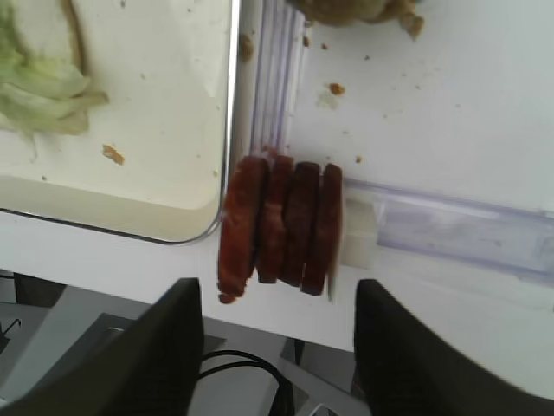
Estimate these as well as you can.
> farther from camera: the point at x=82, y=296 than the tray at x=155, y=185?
yep
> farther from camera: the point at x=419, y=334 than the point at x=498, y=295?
nope
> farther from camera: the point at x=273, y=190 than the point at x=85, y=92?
nope
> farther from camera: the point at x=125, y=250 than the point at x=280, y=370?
nope
